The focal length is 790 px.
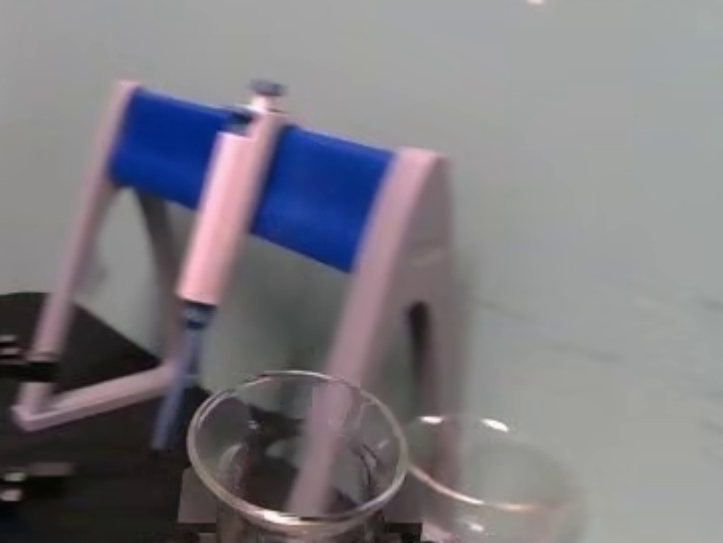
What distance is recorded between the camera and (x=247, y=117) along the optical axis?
450mm

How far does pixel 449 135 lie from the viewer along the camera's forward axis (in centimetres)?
50.1

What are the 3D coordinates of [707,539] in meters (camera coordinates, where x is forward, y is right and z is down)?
(0.430, 0.175, 0.137)

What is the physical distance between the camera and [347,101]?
21.82 inches

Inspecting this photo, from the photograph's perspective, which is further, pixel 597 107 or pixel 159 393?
pixel 159 393

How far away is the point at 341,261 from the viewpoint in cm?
43.0

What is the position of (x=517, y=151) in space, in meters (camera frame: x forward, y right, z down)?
(0.471, 0.089, -0.070)

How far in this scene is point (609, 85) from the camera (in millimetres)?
429

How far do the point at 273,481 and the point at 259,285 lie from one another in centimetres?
48.0

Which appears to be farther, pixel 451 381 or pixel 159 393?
pixel 159 393

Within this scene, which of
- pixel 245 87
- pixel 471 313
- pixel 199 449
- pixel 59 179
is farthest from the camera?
pixel 59 179

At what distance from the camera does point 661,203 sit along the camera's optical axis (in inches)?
16.55

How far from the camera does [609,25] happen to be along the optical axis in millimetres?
424

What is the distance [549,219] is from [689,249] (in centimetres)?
7.7

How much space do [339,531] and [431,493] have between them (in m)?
0.266

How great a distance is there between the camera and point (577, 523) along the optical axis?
1.572 ft

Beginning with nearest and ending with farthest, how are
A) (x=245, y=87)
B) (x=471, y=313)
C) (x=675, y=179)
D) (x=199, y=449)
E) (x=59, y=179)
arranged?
(x=199, y=449)
(x=675, y=179)
(x=471, y=313)
(x=245, y=87)
(x=59, y=179)

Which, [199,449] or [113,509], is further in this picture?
[113,509]

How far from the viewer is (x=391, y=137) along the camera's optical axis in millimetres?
532

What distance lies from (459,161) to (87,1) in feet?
1.576

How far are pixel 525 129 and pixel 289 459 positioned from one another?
33.6 cm

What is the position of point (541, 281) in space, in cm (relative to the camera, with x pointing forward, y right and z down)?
(47.3, 10.3, 0.5)

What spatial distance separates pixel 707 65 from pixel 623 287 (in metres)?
0.119
